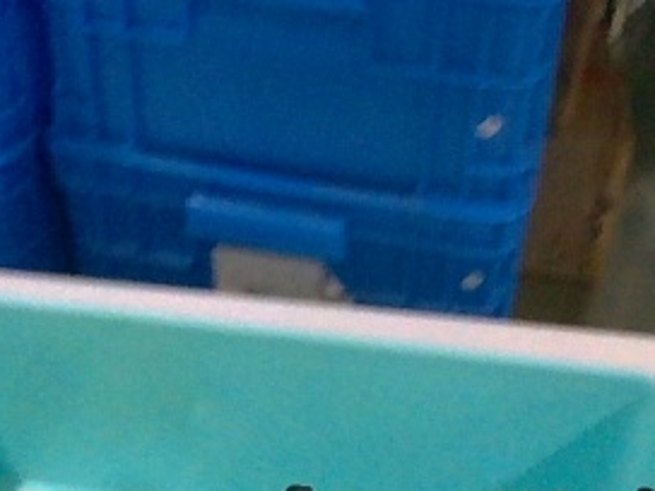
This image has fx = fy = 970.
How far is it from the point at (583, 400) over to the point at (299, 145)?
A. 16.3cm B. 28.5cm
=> B
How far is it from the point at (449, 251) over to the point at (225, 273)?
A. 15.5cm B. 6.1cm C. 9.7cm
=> A
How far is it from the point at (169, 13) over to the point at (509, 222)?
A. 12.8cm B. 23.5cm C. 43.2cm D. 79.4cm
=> B
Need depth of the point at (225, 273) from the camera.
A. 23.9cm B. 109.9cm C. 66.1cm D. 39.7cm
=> C
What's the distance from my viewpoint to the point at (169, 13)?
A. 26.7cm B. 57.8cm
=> B
